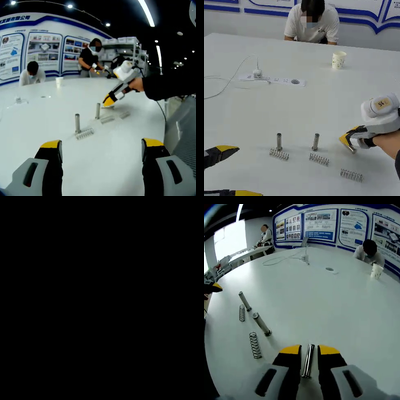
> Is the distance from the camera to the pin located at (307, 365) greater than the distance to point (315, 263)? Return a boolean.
False
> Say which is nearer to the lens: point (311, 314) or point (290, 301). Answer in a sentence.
Point (311, 314) is closer to the camera.
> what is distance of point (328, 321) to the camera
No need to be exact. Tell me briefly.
About 0.17 meters.
